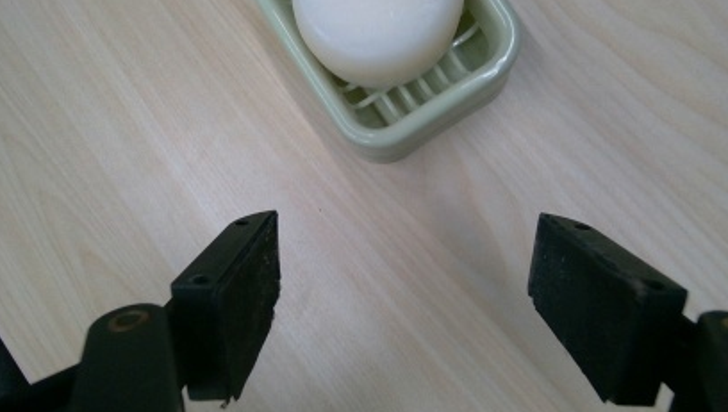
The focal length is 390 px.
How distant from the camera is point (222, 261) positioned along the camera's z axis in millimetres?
74

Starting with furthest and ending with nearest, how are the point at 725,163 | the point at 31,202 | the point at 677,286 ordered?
the point at 31,202 → the point at 725,163 → the point at 677,286

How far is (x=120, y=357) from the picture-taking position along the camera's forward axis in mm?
56

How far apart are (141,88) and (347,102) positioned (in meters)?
0.123

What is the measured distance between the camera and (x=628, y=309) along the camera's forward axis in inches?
2.59

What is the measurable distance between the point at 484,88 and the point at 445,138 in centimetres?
3.5

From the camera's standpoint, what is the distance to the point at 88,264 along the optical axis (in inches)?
8.29

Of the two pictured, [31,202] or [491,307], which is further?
[31,202]

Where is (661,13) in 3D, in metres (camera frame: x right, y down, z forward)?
(0.134, -0.087, 0.173)

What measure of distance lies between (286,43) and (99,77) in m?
0.124

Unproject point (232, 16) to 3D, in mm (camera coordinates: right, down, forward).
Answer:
(-68, -99, 202)

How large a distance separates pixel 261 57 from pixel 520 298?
17.4 cm

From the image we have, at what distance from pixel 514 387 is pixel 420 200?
9.8 cm

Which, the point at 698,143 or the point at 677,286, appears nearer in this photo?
the point at 677,286

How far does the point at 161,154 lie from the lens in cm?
20.6

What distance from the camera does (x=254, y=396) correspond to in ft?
0.643

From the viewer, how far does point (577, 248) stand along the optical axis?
3.16 inches

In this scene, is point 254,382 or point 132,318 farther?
point 254,382

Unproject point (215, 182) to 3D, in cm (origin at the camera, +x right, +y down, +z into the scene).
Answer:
(-7.7, -1.2, 20.2)

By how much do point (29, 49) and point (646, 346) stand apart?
30.4 cm

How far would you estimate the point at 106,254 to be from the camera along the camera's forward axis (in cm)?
20.9

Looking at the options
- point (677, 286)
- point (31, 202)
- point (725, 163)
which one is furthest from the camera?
point (31, 202)

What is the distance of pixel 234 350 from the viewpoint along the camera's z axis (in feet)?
0.236
